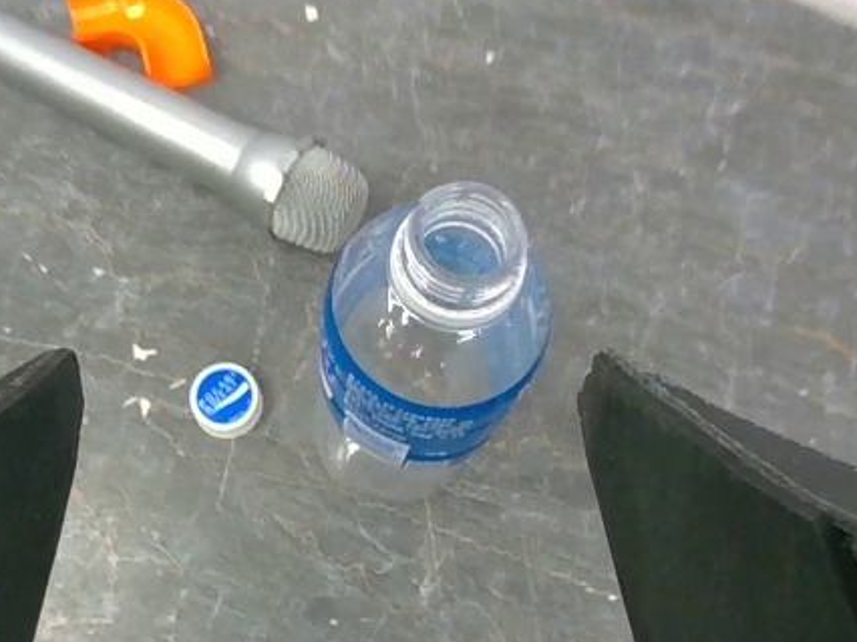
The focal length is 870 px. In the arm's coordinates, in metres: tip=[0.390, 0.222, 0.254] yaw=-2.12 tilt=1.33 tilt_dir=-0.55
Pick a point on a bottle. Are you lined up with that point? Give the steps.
Bottle: at (435, 308)
Where the gripper would land if lowered vertically: (327, 547)
Error right in the image ≈ 0.025 m
Error up in the image ≈ 0.028 m
Image right, in the arm's axes = (cos(yaw), sin(yaw)) = (cos(-2.12), sin(-2.12)) = (-0.522, -0.853)
Image up, in the arm's axes = (-sin(yaw), cos(yaw)) = (0.853, -0.522)
Move = error right · image right + error up · image up = 0.025 · (-0.522, -0.853) + 0.028 · (0.853, -0.522) = (0.011, -0.036) m
Goal = tip + move = (0.390, 0.222) + (0.011, -0.036) = (0.401, 0.186) m
Length of the move = √(0.011² + (-0.036)²) = 0.038 m
Lined up (within 0.02 m)? 0.038 ≥ 0.02, so no
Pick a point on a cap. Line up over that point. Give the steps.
Cap: at (222, 389)
Where the gripper would land if lowered vertically: (327, 547)
Error right in the image ≈ -0.044 m
Error up in the image ≈ 0.063 m
Image right, in the arm's axes = (cos(yaw), sin(yaw)) = (cos(-2.12), sin(-2.12)) = (-0.522, -0.853)
Image up, in the arm's axes = (-sin(yaw), cos(yaw)) = (0.853, -0.522)
Move = error right · image right + error up · image up = -0.044 · (-0.522, -0.853) + 0.063 · (0.853, -0.522) = (0.077, 0.005) m
Goal = tip + move = (0.390, 0.222) + (0.077, 0.005) = (0.467, 0.227) m
Length of the move = √(0.077² + 0.005²) = 0.077 m
Lined up before the move (within 0.02 m)? 0.077 ≥ 0.02, so no
